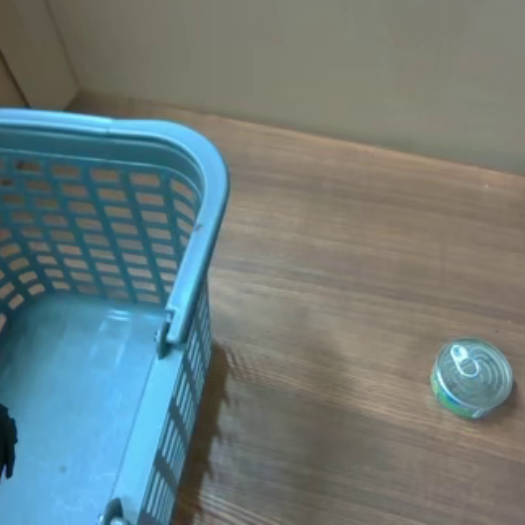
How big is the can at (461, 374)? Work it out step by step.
Actual span ≈ 7.5 cm
Endpoints: (434, 365), (509, 391)
Apparent span = √((509 - 434)² + (391 - 365)²) = 79 px
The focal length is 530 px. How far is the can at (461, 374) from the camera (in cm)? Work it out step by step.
Depth = focal length × actual span / apparent span = 530 × 7.5 / 79 = 50.3 cm
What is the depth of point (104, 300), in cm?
59.1
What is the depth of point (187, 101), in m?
0.837
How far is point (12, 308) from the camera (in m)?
0.580
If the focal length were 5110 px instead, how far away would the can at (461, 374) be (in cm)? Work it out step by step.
Depth = focal length × actual span / apparent span = 5110 × 7.5 / 79 = 485.1 cm
